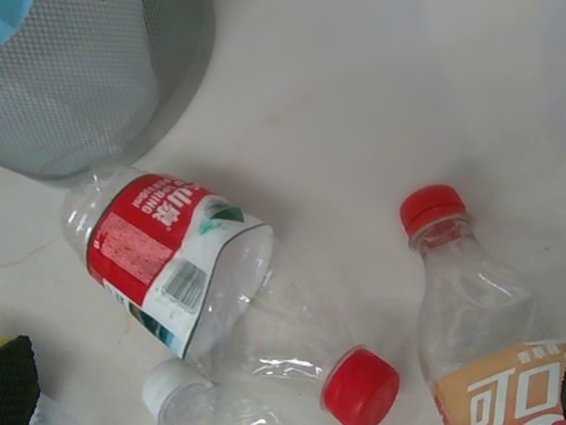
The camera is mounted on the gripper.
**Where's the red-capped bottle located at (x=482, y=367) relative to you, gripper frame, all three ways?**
0.067m to the right, 0.079m down, 0.075m forward

